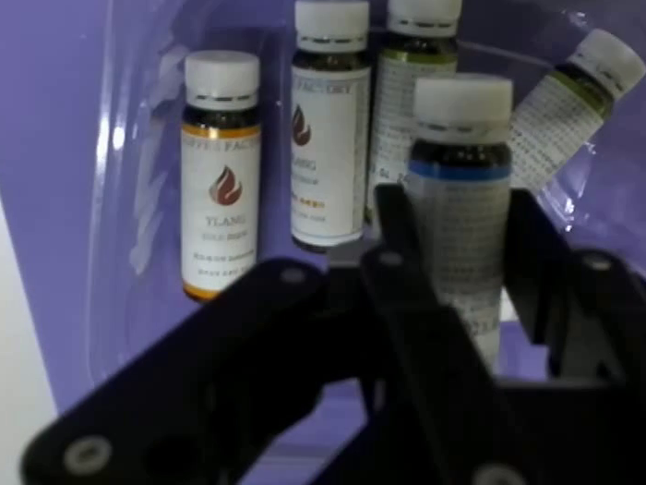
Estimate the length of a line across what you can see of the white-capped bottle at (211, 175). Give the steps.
Actual size: about 2.4 cm
Opposite edges: (180, 175), (259, 175)
Size in pixels = 259 - 180 = 79 px
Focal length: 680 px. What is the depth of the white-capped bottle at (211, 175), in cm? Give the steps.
Distance from the camera = focal length * actual size / size in pixels = 680 * 2.4 / 79 = 20.7 cm
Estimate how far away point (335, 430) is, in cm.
26.8
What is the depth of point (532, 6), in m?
0.23
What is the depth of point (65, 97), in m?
0.21
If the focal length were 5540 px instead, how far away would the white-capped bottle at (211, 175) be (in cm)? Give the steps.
Distance from the camera = focal length * actual size / size in pixels = 5540 * 2.4 / 79 = 168.3 cm
